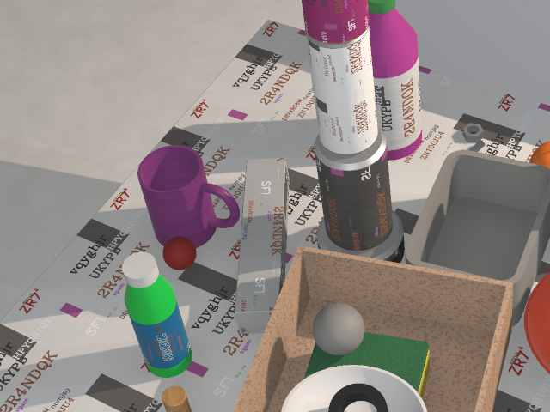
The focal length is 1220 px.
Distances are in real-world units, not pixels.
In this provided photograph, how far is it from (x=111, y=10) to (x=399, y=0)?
107.1cm

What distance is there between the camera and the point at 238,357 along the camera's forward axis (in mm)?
1157

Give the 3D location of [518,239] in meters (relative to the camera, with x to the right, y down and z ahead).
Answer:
(0.240, 0.033, 1.206)

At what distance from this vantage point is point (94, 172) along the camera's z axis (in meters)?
2.25

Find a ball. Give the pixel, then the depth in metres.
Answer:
(338, 329), 1.061 metres

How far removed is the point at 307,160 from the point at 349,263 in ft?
0.71

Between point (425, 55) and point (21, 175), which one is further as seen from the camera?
point (21, 175)

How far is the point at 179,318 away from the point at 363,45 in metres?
0.30

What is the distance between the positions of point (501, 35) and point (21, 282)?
37.63 inches

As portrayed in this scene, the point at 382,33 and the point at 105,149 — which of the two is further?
the point at 105,149

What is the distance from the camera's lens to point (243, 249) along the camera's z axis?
120.0cm

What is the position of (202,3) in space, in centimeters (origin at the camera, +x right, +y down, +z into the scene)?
(-15.1, -42.2, 254.3)

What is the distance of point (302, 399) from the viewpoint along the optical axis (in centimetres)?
104.8

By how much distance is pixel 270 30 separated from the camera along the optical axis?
4.829 ft

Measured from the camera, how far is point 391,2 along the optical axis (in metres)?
1.18

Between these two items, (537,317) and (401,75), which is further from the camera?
(401,75)

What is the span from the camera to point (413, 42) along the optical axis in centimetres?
121.2

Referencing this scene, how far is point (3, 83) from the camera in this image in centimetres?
244.9
